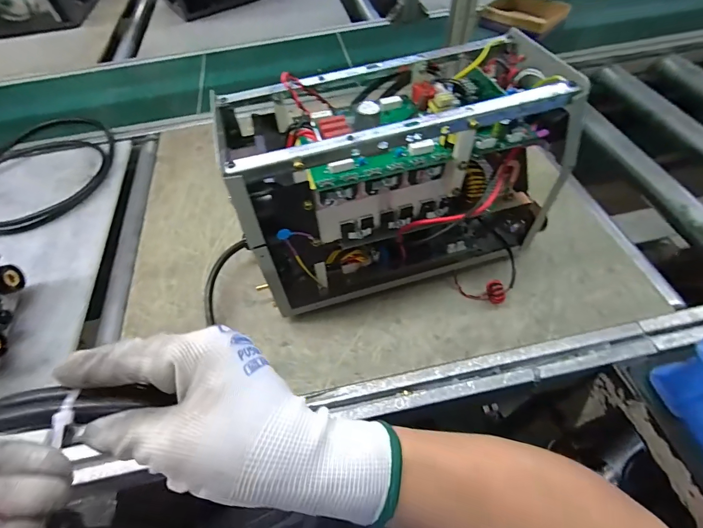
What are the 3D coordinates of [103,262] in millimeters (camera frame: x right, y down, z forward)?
(-395, -2, 563)

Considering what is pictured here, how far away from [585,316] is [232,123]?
47.5cm

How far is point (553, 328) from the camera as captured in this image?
1.416 ft

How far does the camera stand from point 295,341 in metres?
0.450

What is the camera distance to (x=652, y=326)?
42.7cm

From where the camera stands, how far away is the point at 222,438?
151 millimetres

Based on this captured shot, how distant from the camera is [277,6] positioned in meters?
1.146

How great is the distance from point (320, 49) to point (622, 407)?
1.001 m

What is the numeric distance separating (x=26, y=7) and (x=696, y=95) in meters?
1.945

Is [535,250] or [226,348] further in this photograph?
[535,250]

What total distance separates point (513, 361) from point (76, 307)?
0.595 meters

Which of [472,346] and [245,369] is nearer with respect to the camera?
[245,369]

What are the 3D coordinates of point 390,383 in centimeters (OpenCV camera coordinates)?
(4.5, 13.9, 40.9)

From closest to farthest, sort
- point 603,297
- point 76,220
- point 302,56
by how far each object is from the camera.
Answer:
point 603,297, point 76,220, point 302,56

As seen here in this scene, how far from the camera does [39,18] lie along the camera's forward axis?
1.211 m

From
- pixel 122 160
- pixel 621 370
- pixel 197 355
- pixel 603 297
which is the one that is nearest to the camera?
pixel 197 355

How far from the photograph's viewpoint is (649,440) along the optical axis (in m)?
0.368

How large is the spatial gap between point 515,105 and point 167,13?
138.7 centimetres

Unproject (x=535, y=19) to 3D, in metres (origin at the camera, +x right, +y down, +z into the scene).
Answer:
(0.449, -0.596, 0.863)

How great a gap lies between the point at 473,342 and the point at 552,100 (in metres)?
0.270

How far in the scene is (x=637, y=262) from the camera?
0.486m

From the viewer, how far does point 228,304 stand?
0.479m

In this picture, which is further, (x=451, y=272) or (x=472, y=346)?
(x=451, y=272)
